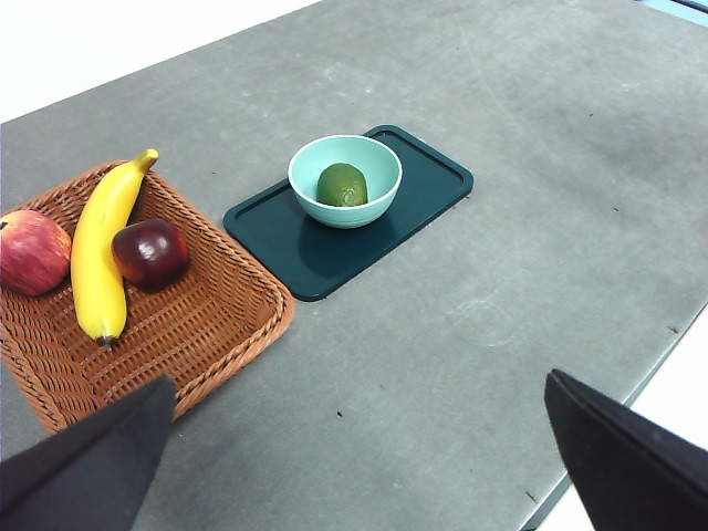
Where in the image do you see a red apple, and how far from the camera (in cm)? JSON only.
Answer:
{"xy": [31, 251], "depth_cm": 43.4}

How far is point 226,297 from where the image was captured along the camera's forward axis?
1.527 feet

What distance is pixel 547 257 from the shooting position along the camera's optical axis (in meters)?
0.521

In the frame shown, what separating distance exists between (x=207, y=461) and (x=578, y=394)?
0.355 metres

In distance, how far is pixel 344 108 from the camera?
2.231 ft

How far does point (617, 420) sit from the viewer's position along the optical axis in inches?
3.69

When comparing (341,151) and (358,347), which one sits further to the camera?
(341,151)

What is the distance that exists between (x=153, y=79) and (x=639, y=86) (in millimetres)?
692

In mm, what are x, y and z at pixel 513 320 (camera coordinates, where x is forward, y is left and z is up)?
(474, -142, -51)

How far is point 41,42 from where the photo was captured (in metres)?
0.642

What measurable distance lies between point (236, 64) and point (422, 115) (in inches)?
11.78

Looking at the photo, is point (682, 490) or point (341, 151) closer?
point (682, 490)

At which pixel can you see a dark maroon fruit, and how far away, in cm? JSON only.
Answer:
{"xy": [149, 253], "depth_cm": 44.0}

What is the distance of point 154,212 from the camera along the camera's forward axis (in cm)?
50.5

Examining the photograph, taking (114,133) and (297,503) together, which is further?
(114,133)

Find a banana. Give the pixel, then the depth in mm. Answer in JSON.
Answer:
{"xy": [100, 256], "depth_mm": 454}

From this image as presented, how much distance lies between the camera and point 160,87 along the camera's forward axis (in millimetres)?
715

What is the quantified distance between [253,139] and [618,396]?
49.4 centimetres

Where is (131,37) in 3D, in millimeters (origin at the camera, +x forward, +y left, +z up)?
(715, 328, 325)

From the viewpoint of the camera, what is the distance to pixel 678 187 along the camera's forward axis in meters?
0.581
